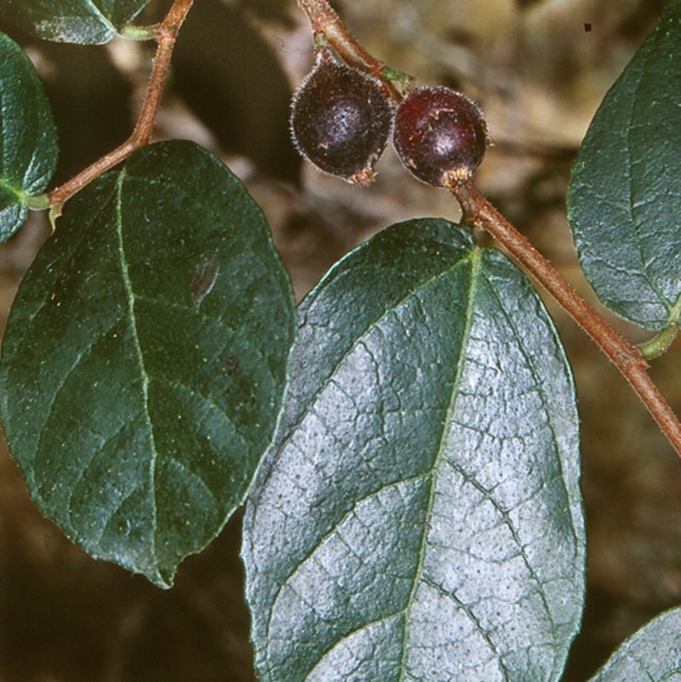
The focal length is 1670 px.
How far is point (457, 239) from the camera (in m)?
0.200
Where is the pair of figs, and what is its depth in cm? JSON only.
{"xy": [371, 119], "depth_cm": 19.7}
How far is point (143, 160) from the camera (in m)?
0.192
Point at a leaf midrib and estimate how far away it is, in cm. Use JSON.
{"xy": [139, 348], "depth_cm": 18.1}
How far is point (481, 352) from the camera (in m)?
0.196
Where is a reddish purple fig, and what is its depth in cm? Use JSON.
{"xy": [340, 119], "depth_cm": 19.5}
